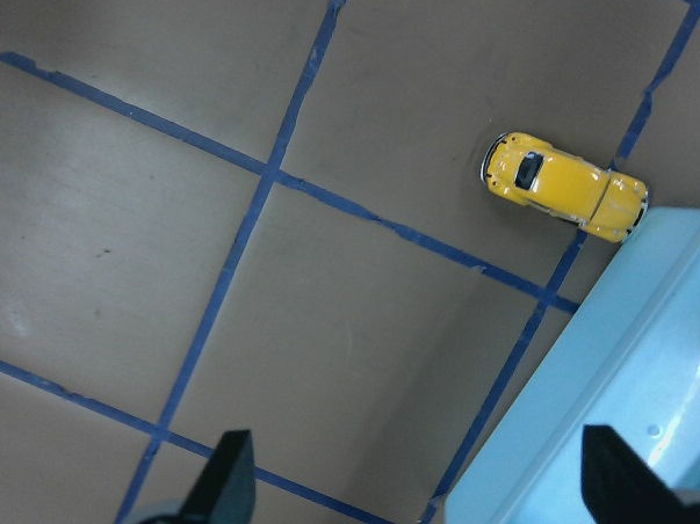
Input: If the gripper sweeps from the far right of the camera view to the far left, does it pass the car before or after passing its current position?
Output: before
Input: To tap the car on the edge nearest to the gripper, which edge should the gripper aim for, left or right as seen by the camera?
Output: left
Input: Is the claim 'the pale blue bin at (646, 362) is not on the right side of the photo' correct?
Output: no
